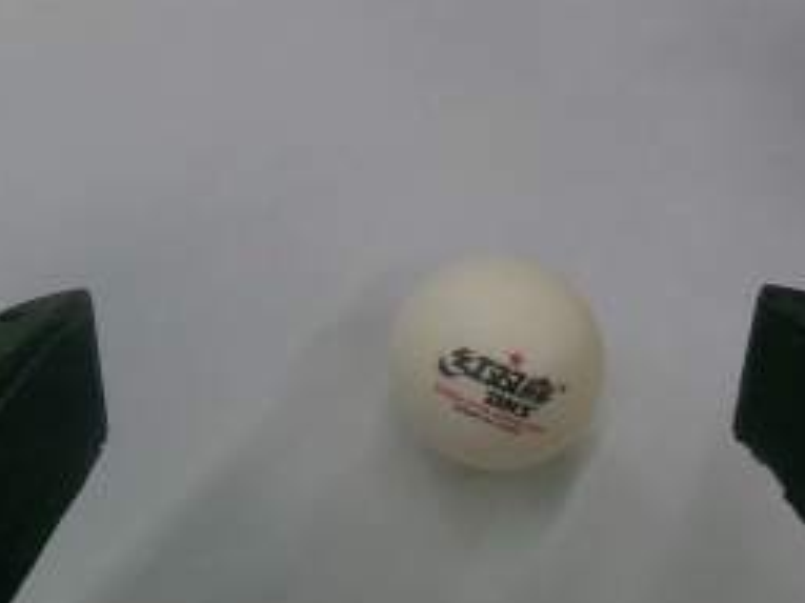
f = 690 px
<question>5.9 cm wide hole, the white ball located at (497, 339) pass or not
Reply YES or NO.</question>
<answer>YES</answer>
